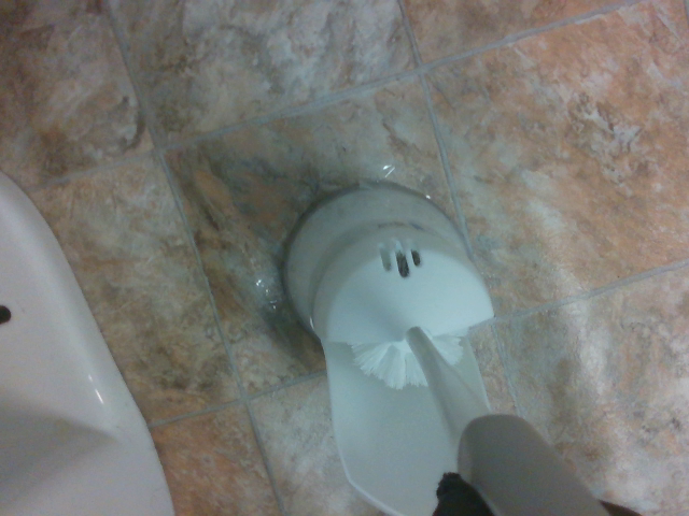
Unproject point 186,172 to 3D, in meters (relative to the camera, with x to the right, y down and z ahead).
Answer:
(-0.100, -0.049, 0.413)

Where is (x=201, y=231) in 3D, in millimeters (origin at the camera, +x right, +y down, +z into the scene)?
(-92, -12, 418)

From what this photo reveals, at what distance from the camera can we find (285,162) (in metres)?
0.415

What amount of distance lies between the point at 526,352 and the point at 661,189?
0.447 feet

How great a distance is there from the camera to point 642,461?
448mm

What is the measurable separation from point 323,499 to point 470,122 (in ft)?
0.892

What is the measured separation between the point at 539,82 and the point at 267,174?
18.2 centimetres

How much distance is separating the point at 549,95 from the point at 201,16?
0.221m

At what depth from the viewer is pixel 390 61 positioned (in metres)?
0.409

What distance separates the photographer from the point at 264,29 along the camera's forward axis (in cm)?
40.5

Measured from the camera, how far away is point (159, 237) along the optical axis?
0.417 metres

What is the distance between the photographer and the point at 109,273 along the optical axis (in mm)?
419

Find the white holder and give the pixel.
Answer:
(371, 297)

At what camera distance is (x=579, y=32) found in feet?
1.352

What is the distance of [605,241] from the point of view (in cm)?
42.9
